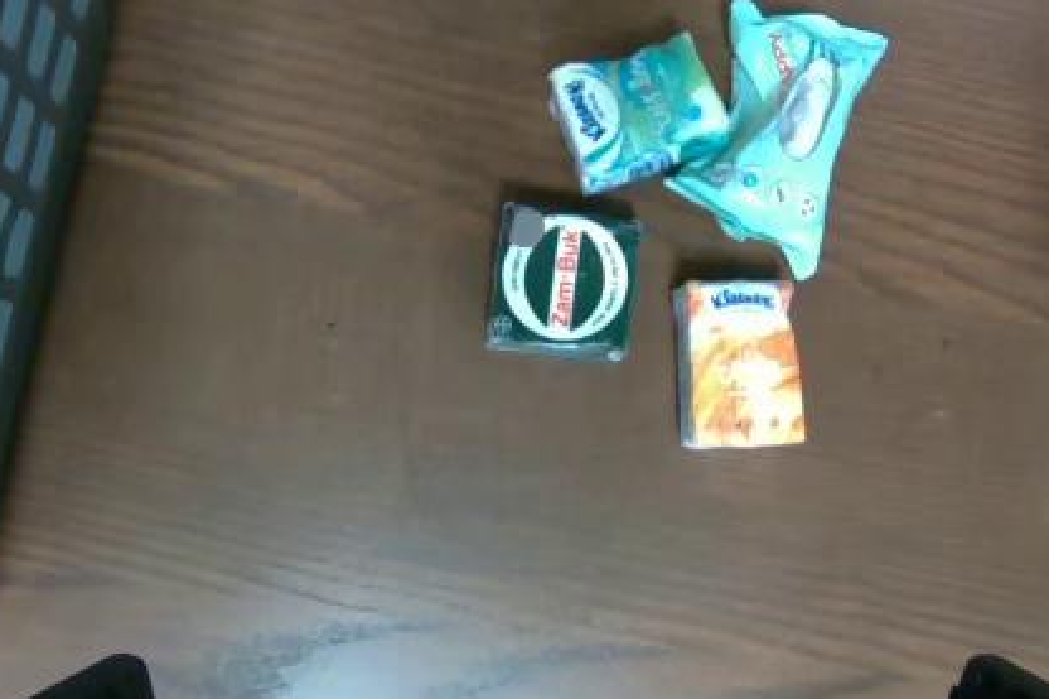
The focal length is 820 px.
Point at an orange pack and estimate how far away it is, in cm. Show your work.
Position in the image: (737, 346)
Opposite edges: (733, 280), (744, 444)
Size in pixels = √((744 - 733)² + (444 - 280)²) = 164 px
Real size ≈ 7.2 cm
Distance = focal length · real size / size in pixels = 820 · 7.2 / 164 = 36.0 cm
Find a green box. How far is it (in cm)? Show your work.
Position in the image: (571, 251)
Opposite edges: (555, 354), (573, 212)
Size in pixels = √((573 - 555)² + (354 - 212)²) = 143 px
Real size ≈ 6.4 cm
Distance = focal length · real size / size in pixels = 820 · 6.4 / 143 = 36.7 cm
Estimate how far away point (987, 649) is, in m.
0.392
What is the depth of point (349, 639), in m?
0.366
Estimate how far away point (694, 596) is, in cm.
38.1
